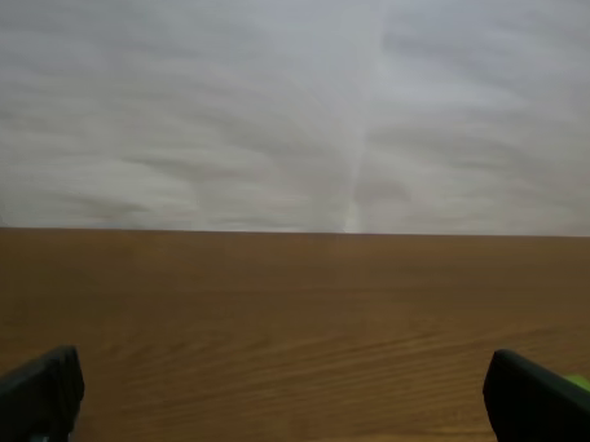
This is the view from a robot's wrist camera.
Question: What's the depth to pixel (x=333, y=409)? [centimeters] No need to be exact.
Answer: approx. 36 cm

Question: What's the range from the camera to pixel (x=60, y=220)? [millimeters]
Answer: approx. 610 mm

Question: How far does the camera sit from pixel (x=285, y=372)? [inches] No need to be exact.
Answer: approx. 15 in

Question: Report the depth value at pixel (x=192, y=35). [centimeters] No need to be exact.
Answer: approx. 55 cm

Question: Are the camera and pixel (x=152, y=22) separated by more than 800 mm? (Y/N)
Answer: N

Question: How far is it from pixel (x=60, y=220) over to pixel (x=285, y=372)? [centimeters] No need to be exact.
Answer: approx. 43 cm

